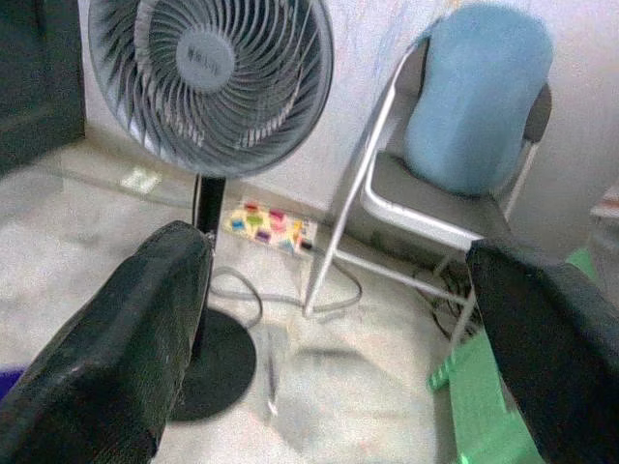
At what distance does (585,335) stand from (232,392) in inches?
32.79

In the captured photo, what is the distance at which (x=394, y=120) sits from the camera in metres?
1.062

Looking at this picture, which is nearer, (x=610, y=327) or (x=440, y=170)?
(x=610, y=327)

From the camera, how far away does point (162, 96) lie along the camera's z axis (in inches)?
17.13

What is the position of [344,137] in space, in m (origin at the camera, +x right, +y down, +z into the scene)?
(0.114, -0.279, 1.190)

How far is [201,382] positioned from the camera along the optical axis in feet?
2.639

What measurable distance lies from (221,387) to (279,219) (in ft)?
2.004

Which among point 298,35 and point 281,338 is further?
point 281,338

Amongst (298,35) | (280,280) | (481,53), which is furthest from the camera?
(280,280)

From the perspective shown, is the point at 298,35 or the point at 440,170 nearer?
the point at 298,35

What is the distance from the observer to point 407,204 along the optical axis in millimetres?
852

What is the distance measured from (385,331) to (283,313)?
0.919 feet

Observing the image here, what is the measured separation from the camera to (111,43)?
0.400 metres

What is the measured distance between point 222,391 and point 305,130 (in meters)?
0.597

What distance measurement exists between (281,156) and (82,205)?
2.992 ft

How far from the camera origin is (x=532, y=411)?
0.251 feet

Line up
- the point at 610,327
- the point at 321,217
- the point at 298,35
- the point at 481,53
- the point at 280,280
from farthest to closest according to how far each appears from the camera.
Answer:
the point at 321,217 > the point at 280,280 > the point at 481,53 > the point at 298,35 > the point at 610,327

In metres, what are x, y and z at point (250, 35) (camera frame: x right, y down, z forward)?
(-0.057, -0.198, 0.398)

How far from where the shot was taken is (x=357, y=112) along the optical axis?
45.00 inches

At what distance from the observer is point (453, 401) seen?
0.852 meters

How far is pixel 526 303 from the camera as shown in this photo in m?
0.076

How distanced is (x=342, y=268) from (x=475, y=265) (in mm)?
1117

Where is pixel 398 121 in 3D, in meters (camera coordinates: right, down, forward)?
(0.248, -0.294, 1.063)
